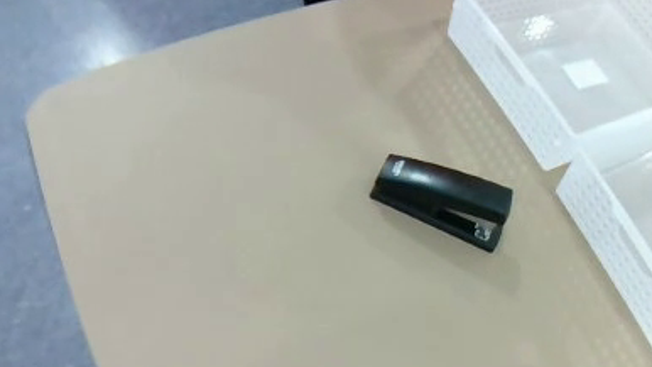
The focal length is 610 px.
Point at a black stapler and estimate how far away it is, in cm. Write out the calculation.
Position in the image: (443, 202)
Edge pixels: (378, 175), (505, 222)
Apparent span = sqrt((505 - 378)**2 + (222 - 175)**2) = 135 px
Actual span ~ 11.2 cm
Distance = focal length * actual span / apparent span = 610 * 11.2 / 135 = 50.6 cm
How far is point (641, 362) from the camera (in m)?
0.518
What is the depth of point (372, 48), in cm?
60.8
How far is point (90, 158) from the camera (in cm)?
50.4
